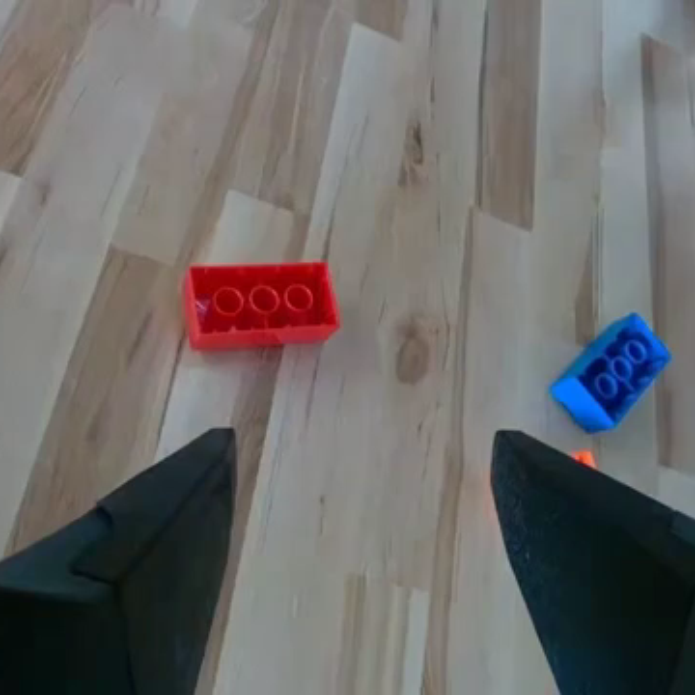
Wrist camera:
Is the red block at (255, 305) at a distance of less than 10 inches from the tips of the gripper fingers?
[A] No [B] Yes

B

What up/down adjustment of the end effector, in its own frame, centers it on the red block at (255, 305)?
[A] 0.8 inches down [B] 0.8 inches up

A

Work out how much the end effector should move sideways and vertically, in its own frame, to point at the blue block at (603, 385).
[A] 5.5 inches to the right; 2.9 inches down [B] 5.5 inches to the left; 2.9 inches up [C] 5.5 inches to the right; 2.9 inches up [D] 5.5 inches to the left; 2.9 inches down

A

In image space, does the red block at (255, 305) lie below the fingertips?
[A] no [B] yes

A

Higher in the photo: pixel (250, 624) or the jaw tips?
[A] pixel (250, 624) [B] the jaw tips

B

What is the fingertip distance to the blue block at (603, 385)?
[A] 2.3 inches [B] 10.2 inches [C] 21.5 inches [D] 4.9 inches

B

